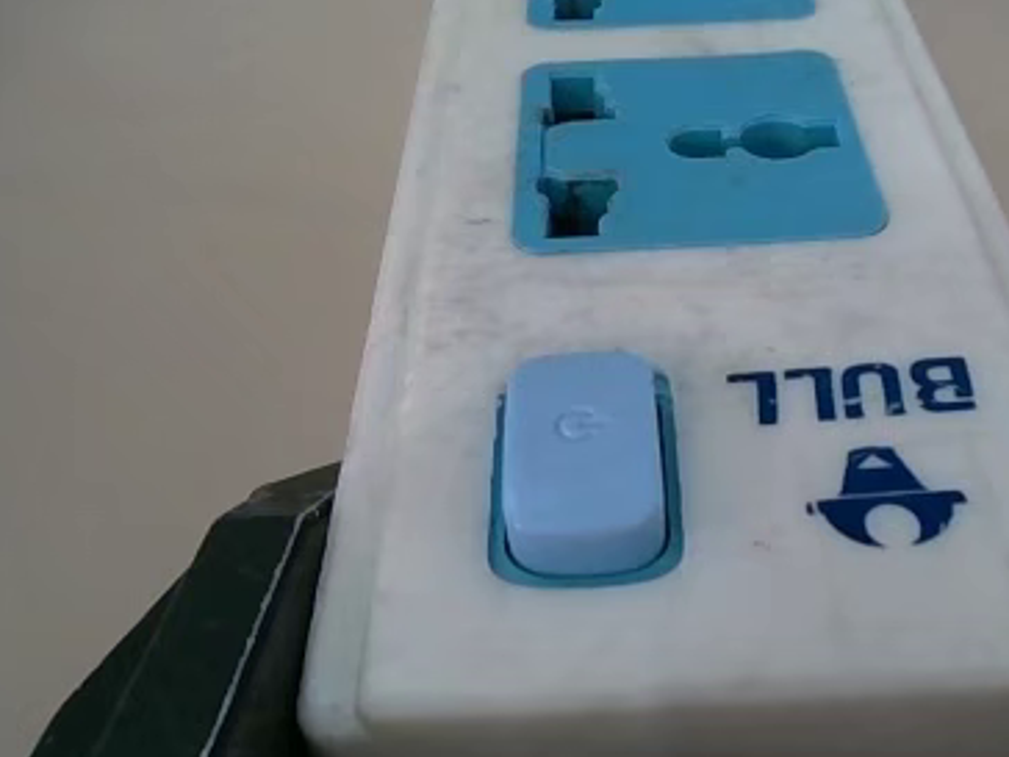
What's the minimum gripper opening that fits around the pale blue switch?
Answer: About 1.0 centimeters.
